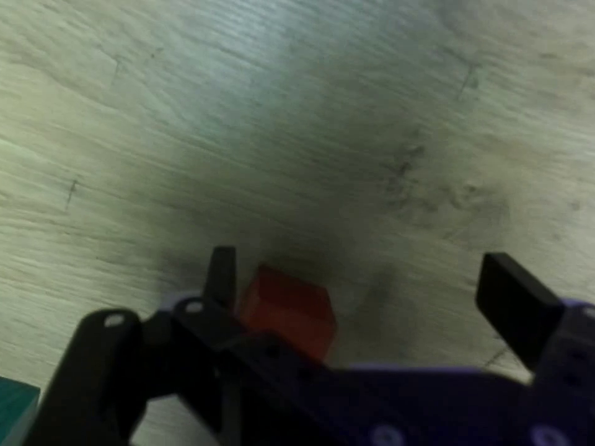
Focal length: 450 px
- Quick one: depth of the point at <77, 196>?
- 22 cm
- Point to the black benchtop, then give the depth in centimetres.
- No black benchtop in this image
- Give me the range from the camera to the point at <2, 393>.
- 23 cm
- Give a pixel on the orange block, and its distance along the optical axis in centimetres.
- <292, 303>, 20 cm
